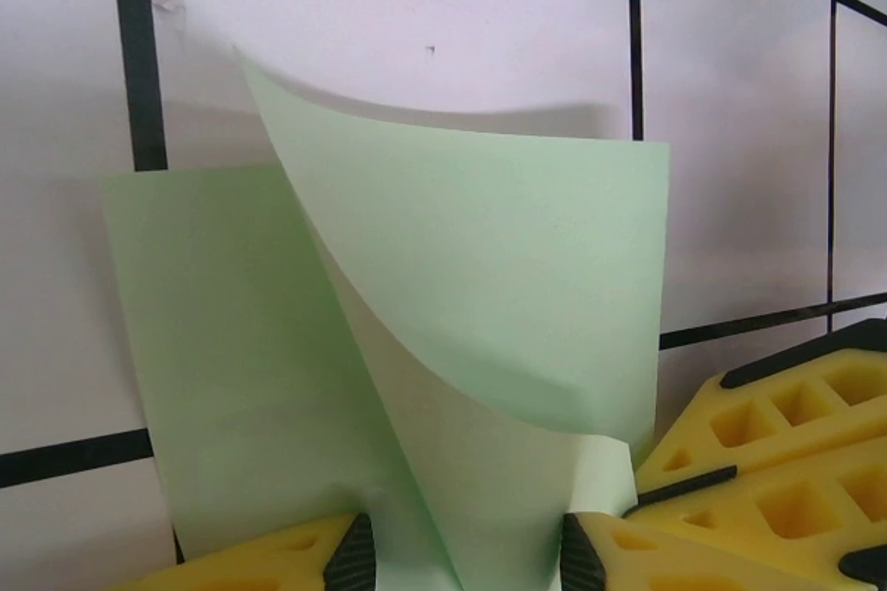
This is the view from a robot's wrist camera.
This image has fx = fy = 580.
Prompt: Where do I need to move, side to side and up and down, to be pointing at the paper located at <494, 263>?
[A] right 0.01 meters, up 0.04 meters
[B] right 0.01 meters, down 0.04 meters
Response: A

Prompt: Quick check: fingertips to the paper located at <494, 263>, along the approach axis, how far?
[A] 0.06 meters
[B] 0.03 meters
Response: B

